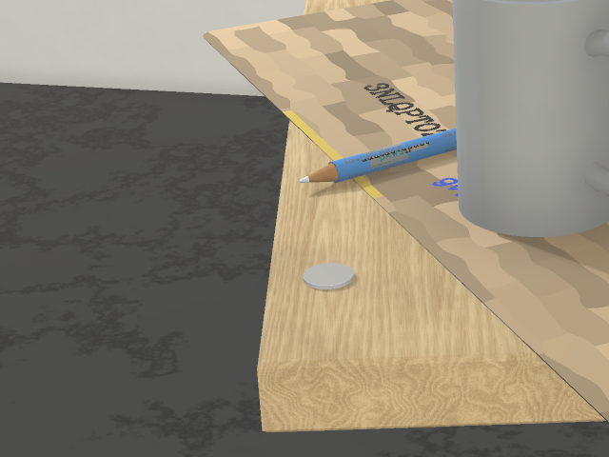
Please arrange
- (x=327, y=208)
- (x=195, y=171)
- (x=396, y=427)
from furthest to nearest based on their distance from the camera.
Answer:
(x=195, y=171) > (x=327, y=208) > (x=396, y=427)

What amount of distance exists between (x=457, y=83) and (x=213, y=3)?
2.882 meters

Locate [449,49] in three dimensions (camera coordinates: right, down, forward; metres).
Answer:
(0.077, -0.095, 0.925)

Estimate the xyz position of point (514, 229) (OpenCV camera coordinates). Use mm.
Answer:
(85, 1, 707)

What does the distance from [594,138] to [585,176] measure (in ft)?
0.051

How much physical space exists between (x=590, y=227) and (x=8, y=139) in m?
2.856

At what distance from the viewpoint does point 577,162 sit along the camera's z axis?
0.694 metres

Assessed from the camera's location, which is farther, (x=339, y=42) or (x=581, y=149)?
(x=339, y=42)

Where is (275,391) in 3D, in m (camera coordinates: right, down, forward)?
(-0.010, 0.059, 0.628)

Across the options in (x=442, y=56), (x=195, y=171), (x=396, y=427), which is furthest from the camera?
(x=195, y=171)

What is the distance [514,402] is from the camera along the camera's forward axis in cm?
62.6

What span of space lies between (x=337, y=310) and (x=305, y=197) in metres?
0.110

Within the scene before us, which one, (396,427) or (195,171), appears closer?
(396,427)

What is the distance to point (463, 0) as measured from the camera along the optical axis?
2.244 ft

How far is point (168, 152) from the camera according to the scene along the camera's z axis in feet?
10.989

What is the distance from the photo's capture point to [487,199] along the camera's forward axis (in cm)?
70.9

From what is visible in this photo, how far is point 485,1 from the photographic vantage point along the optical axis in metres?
0.673

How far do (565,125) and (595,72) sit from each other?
0.023 m

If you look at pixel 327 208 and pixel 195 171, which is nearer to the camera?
pixel 327 208

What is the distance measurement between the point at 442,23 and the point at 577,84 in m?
0.293

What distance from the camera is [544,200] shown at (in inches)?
27.49

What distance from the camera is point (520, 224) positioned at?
70.5cm

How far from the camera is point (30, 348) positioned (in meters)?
2.650
